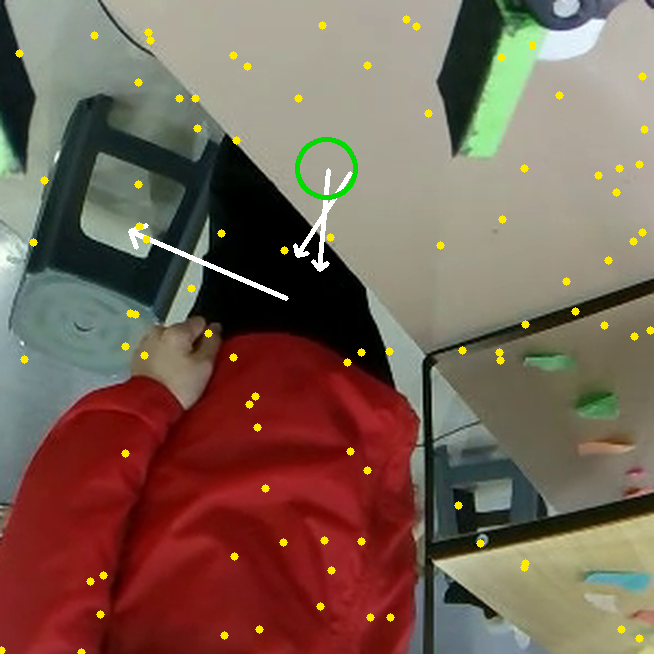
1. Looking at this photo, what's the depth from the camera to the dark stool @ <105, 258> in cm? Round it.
around 127 centimeters
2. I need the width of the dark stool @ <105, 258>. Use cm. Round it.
around 27 centimeters
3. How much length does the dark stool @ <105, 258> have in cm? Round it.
around 43 centimeters
